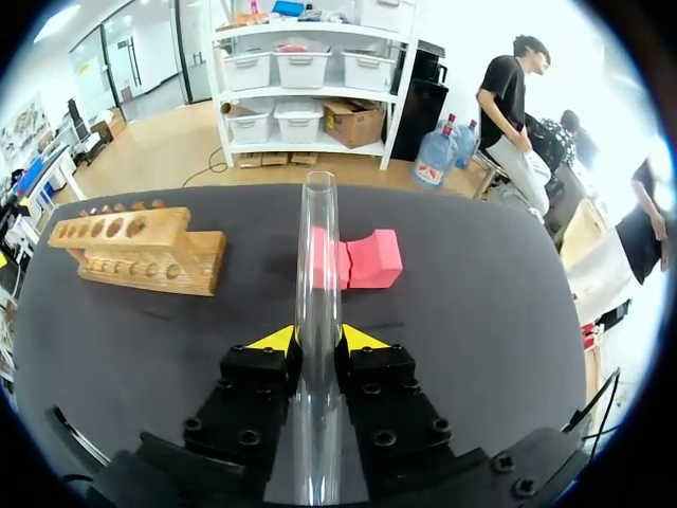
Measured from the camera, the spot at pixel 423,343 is 7.1 inches away.
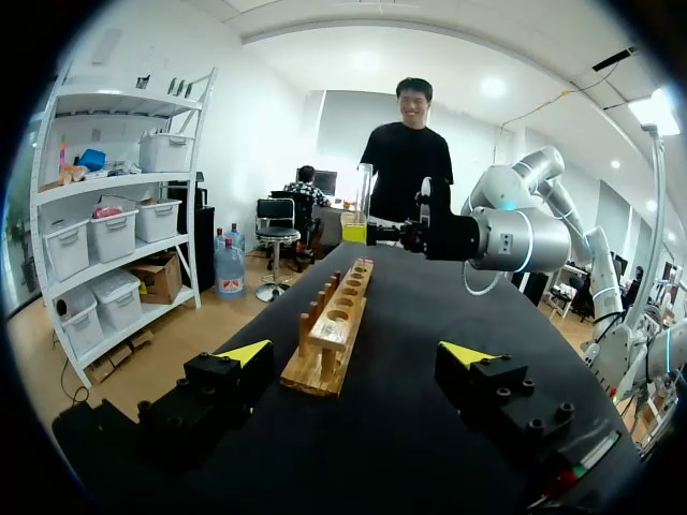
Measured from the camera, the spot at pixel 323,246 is 107.7 inches away.
